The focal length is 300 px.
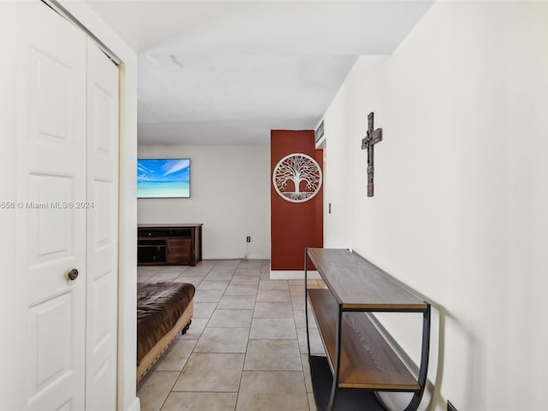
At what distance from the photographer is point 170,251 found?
5544 mm

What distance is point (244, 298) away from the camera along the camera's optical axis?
371 cm

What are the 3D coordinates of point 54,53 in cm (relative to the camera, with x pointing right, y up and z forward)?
(-77, 54, 108)

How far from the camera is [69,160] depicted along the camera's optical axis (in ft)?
3.79

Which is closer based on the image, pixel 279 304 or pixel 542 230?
pixel 542 230

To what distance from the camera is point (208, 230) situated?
6210mm

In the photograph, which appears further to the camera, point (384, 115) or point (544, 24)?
point (384, 115)

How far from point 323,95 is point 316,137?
4.17 feet

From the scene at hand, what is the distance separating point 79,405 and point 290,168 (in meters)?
3.77

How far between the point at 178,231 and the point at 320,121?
129 inches

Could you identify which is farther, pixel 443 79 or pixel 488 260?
pixel 443 79

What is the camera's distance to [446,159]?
44.3 inches

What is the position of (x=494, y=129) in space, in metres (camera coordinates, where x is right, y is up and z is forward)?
(0.65, 0.22, 0.89)

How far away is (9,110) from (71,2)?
56 centimetres

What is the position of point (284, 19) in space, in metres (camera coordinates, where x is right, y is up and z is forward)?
(0.05, 0.83, 1.35)

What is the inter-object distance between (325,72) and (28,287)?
2491 mm

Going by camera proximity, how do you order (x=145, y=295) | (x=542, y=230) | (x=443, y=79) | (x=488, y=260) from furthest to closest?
(x=145, y=295)
(x=443, y=79)
(x=488, y=260)
(x=542, y=230)

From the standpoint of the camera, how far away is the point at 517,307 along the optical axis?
0.81 metres

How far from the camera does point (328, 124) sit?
11.6ft

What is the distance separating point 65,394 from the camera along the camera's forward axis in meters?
1.16

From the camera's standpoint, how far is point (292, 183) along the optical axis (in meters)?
4.62

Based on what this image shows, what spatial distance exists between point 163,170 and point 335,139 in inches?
163

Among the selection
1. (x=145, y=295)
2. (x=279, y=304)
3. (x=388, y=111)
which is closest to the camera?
(x=388, y=111)
